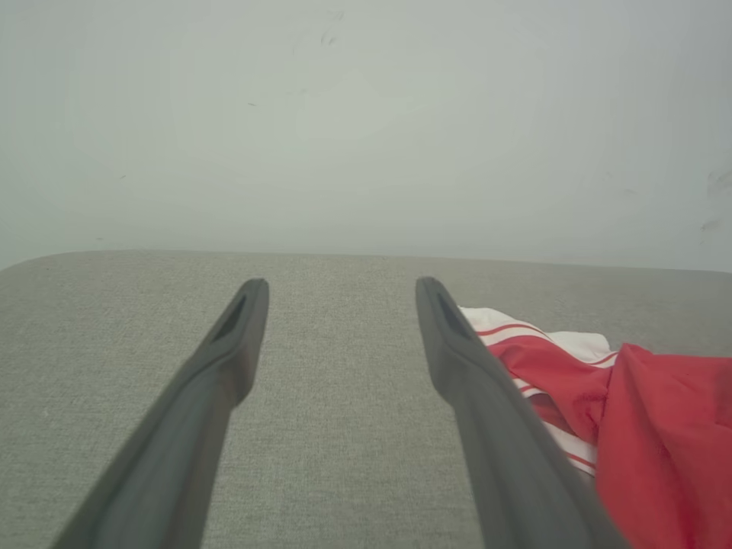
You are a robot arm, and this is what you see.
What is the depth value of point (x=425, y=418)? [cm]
Around 26.5 centimeters.

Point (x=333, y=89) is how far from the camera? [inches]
Maybe 21.0 inches.

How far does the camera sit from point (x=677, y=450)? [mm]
Maybe 200 millimeters.

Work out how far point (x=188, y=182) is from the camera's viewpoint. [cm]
Its depth is about 57.7 centimeters.

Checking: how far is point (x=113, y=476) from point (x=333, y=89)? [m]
I get 0.565 meters.

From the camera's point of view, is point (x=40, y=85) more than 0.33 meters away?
yes

